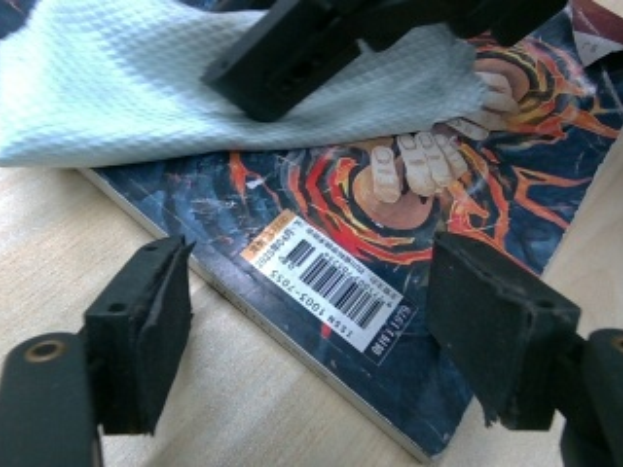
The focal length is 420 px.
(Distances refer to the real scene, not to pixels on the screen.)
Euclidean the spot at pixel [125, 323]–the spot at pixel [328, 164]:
0.086 m.
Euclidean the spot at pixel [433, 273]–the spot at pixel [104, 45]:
0.112 m.
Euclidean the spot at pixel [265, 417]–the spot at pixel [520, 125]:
0.130 m.
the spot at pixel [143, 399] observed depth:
0.064 m.
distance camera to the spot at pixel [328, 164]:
0.133 m.
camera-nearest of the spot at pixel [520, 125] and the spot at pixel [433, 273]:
The spot at pixel [433, 273].
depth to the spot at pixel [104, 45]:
0.121 m.
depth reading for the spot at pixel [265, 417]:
0.100 m.
